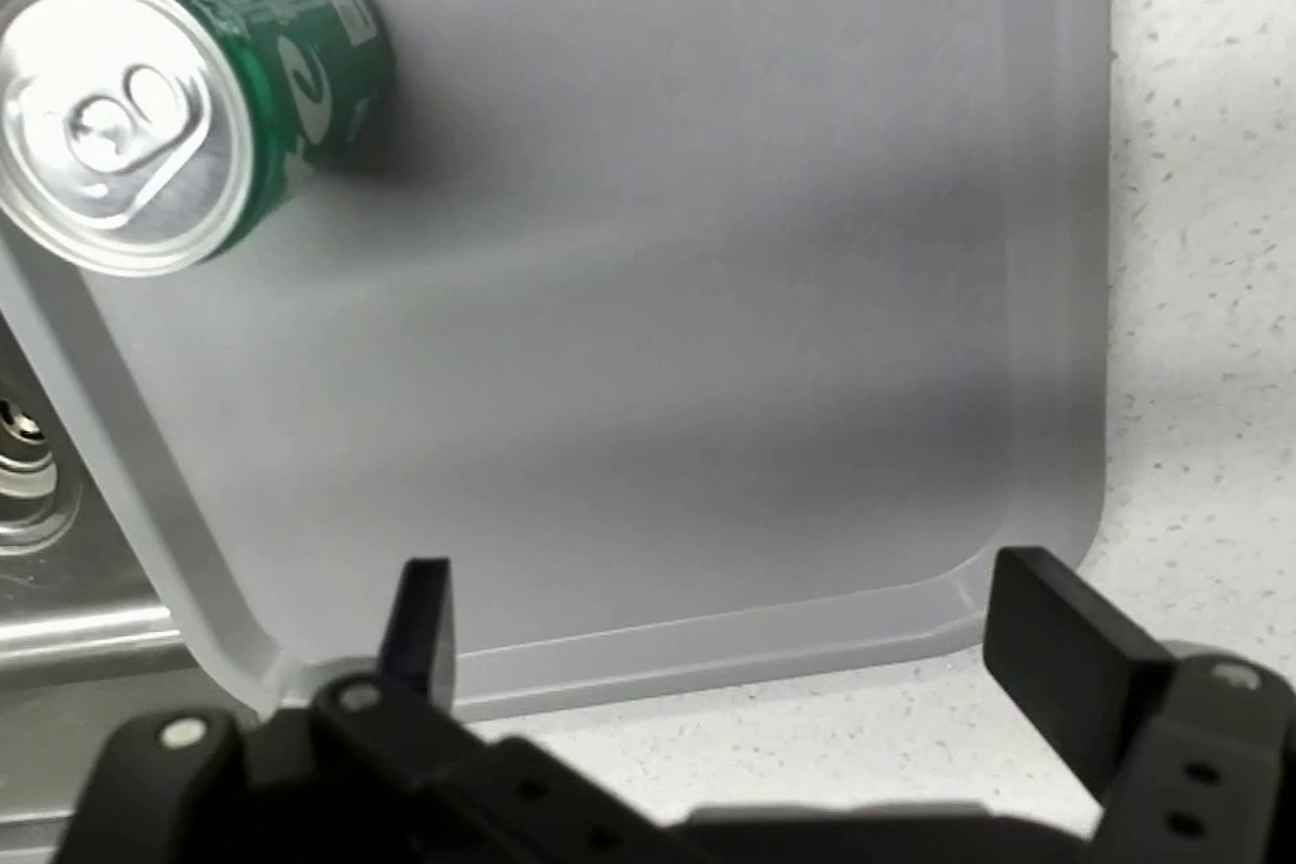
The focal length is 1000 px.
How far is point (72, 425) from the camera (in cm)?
31.4
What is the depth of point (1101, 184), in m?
0.252
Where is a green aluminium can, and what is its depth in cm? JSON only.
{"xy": [152, 111], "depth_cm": 17.6}
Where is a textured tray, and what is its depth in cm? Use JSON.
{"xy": [655, 352], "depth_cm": 30.1}
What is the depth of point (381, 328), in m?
0.305
